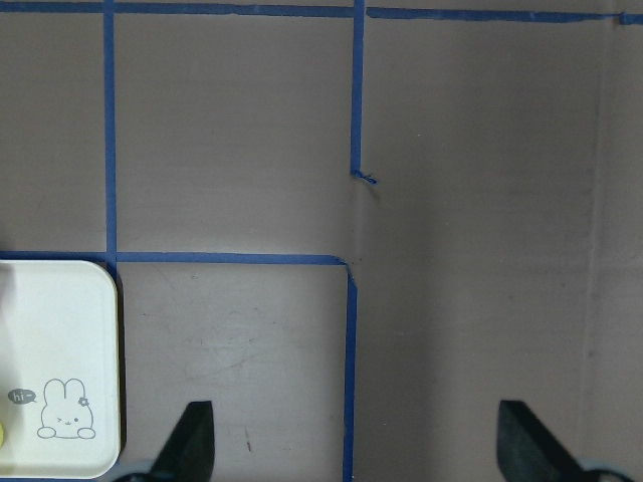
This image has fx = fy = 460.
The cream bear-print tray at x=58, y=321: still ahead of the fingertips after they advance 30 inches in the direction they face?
No

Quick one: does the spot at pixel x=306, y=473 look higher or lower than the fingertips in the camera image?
Lower

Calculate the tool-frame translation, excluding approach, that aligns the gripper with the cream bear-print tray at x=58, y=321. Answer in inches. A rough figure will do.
11 inches to the left, 2 inches down

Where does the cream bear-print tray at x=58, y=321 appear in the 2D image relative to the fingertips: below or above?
Above

